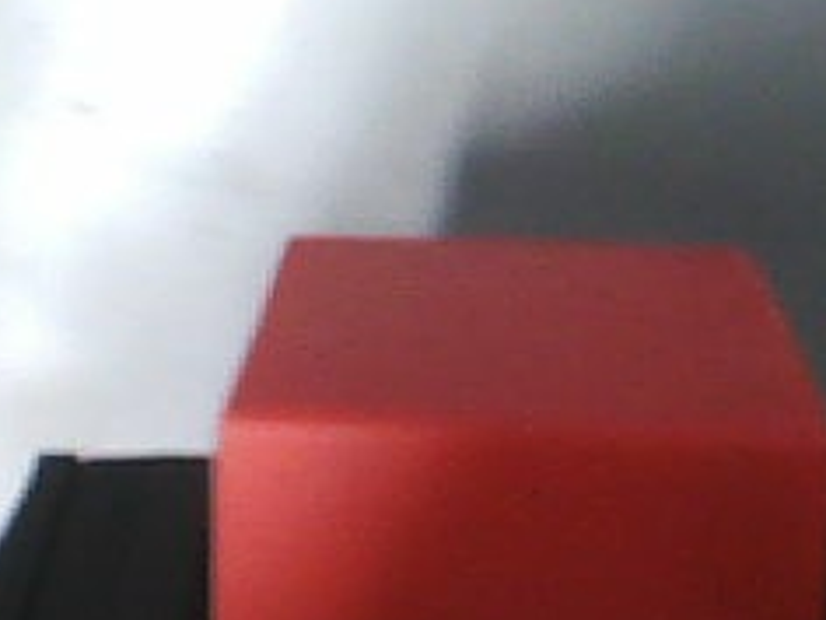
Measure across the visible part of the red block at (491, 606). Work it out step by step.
Real span ≈ 3.2 cm
Edges: (216, 599), (825, 615)
Apparent span = √((825 − 216)² + (615 − 599)²) = 609 px
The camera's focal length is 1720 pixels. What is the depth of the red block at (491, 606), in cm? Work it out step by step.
Depth = focal length × real span / apparent span = 1720 × 3.2 / 609 = 9.0 cm
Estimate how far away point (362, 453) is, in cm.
8.8
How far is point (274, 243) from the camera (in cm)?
19.0
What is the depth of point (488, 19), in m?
0.19
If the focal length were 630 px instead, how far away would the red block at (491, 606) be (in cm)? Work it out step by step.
Depth = focal length × real span / apparent span = 630 × 3.2 / 609 = 3.3 cm
